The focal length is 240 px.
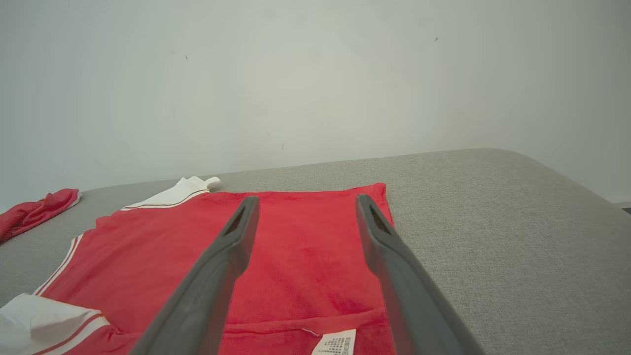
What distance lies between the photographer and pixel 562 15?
463 mm

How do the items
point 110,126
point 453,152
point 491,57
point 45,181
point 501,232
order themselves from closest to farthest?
point 501,232, point 453,152, point 491,57, point 110,126, point 45,181

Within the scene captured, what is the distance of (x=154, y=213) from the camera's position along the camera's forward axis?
37.3cm

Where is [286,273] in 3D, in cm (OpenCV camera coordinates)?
(-3.0, 7.9, 24.2)

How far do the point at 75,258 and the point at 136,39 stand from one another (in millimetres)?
531

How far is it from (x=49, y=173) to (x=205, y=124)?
603 millimetres

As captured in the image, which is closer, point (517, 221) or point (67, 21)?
point (517, 221)

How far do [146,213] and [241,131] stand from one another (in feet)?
1.098

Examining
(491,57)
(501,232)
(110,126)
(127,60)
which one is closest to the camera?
(501,232)

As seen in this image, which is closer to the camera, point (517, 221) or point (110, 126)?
point (517, 221)

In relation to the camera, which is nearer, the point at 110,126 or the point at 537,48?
the point at 537,48

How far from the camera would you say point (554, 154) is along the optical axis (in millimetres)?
590

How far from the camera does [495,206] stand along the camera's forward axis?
0.292m

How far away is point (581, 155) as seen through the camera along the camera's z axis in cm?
58.3

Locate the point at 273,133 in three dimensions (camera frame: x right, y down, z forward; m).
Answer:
(-0.111, -0.161, 0.632)

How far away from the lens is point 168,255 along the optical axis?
0.950ft

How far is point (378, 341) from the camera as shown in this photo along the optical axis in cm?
16.6

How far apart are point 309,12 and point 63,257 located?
2.010 ft

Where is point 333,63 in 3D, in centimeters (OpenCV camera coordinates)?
(4.0, -29.8, 54.6)

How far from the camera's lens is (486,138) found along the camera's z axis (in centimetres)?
59.0

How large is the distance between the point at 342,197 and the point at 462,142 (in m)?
0.440

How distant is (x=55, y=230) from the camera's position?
39.1 cm

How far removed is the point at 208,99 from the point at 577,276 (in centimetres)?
71.7
